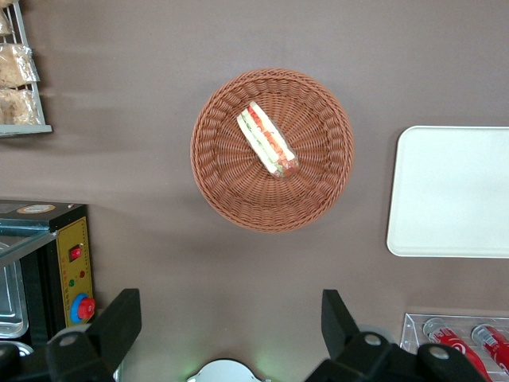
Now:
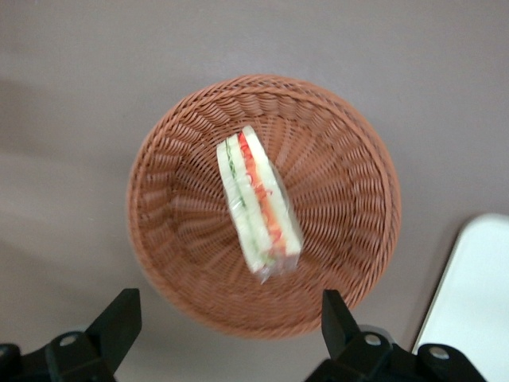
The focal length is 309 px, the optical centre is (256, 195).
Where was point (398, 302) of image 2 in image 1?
[371, 195]
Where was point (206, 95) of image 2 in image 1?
[225, 89]
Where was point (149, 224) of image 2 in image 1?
[205, 174]
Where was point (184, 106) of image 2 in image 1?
[214, 97]
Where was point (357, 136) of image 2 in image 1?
[316, 92]
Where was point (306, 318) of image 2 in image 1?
[312, 211]
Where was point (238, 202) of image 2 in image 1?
[256, 142]
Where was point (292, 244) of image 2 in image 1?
[289, 155]
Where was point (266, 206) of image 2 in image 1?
[271, 140]
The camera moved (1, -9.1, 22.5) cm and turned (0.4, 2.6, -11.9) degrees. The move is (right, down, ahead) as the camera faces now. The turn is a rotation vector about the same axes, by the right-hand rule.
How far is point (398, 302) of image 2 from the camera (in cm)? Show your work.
Match in image 1: (371, 195)
Lens distortion: small
Corrected for the turn = (371, 195) rotated by (-0.4, -2.6, 11.9) degrees = (353, 219)
Disparity in y = 219 - 302 = -83 px
Pixels from centre = 219 - 195 = 24 px
Depth = (focal length · move down - pixels from centre · move ahead) / disparity = (309 · (-9.1) - 24 · 22.5) / (-83) = (-2811.9 - 540) / (-83) = -3351.9 / (-83) = 40.4 cm
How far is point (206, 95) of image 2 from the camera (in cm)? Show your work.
Match in image 1: (225, 89)
Lens distortion: small
Corrected for the turn = (225, 89) rotated by (-0.4, -2.6, 11.9) degrees = (233, 85)
Disparity in x = 233 - 206 = 27 px
Pixels from centre = 233 - 256 = -23 px
Depth = (focal length · move right - pixels from centre · move ahead) / disparity = (309 · 1 - (-23) · 22.5) / 27 = (309 - (-517.5)) / 27 = 826.5 / 27 = 30.6 cm
